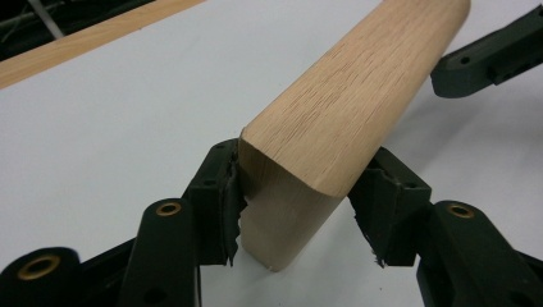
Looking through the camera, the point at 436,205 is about 3 inches away.
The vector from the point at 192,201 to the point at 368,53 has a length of 3 inches.
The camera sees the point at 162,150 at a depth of 9 inches.
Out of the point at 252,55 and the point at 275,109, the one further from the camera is the point at 252,55.
